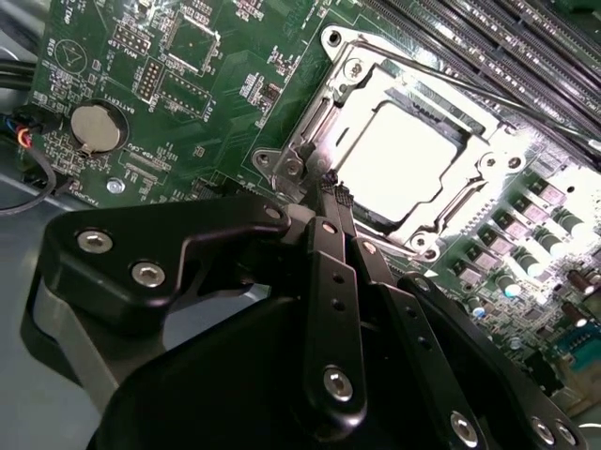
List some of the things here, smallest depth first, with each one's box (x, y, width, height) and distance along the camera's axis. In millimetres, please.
black memory slot: [385, 0, 216, 134]; 133 mm
black memory slot: [494, 0, 107, 85]; 135 mm
black memory slot: [442, 0, 159, 123]; 140 mm
black memory slot: [363, 0, 238, 169]; 141 mm
black cable: [0, 147, 57, 71]; 148 mm
green motherboard: [30, 0, 571, 364]; 149 mm
cylindrical capacitor: [558, 213, 32, 24]; 167 mm
cylindrical capacitor: [538, 233, 28, 24]; 173 mm
cylindrical capacitor: [516, 253, 29, 25]; 178 mm
cylindrical capacitor: [567, 270, 28, 25]; 185 mm
cylindrical capacitor: [496, 275, 25, 23]; 186 mm
cylindrical capacitor: [468, 297, 17, 22]; 191 mm
cylindrical capacitor: [562, 302, 26, 25]; 192 mm
cylindrical capacitor: [509, 337, 13, 14]; 210 mm

